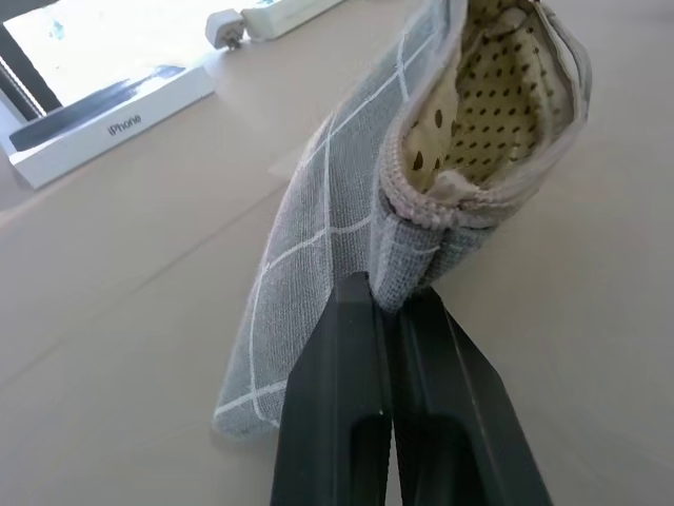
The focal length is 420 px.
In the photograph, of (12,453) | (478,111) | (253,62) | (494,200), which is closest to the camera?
(494,200)

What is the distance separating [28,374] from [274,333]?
148 millimetres

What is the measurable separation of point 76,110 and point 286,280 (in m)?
0.391

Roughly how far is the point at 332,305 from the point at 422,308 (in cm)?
1.6

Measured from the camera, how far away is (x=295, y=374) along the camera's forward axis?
0.064m

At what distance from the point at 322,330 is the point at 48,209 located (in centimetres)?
34.2

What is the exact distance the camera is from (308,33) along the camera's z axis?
0.469 metres

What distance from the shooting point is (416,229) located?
63mm

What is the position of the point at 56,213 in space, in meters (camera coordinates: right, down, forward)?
(-0.215, -0.032, 0.312)

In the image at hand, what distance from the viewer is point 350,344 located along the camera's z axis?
6.3 cm

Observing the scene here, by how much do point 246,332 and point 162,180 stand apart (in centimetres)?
21.0

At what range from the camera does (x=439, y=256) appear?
0.067 metres

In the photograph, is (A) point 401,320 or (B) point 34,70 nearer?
(A) point 401,320

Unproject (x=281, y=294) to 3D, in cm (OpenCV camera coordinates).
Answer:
(-1.7, 1.2, 12.4)

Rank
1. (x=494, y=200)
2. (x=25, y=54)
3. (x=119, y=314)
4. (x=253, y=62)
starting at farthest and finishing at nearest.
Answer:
1. (x=25, y=54)
2. (x=253, y=62)
3. (x=119, y=314)
4. (x=494, y=200)

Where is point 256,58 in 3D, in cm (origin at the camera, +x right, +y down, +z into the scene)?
(-9.0, -21.8, 45.5)

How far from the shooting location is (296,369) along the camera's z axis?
0.212 ft

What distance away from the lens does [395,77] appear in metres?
0.128

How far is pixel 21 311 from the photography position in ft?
0.750

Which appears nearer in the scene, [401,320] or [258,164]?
[401,320]

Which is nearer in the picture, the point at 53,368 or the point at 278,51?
the point at 53,368

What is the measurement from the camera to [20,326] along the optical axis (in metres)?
0.219

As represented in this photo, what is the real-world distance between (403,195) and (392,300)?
2.0 centimetres
